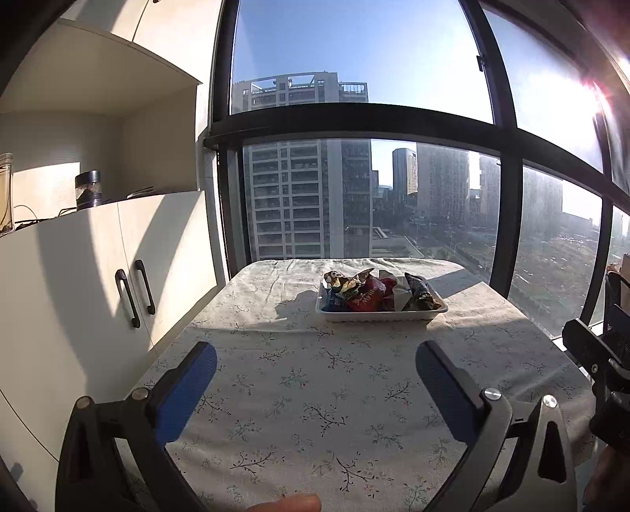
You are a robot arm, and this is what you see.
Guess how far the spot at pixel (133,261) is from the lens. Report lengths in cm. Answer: roughly 41.2 cm
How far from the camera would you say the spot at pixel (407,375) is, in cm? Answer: roughly 31.8 cm
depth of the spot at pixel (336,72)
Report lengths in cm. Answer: roughly 68.0 cm
